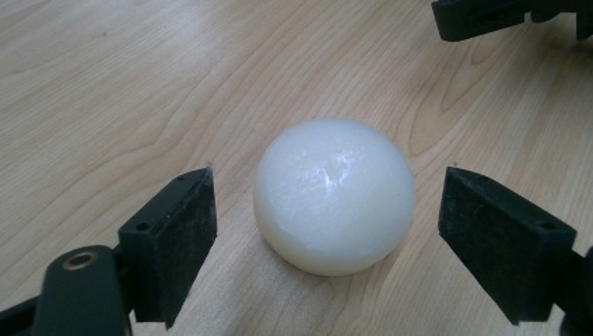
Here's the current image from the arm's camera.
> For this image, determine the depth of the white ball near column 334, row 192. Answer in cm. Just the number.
11.3
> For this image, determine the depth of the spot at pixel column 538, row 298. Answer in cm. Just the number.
6.5
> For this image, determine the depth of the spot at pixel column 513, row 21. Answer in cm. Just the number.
14.9
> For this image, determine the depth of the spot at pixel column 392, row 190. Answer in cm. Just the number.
11.5
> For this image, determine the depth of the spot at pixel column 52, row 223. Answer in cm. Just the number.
14.5
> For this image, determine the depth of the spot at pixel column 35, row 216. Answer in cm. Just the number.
14.6
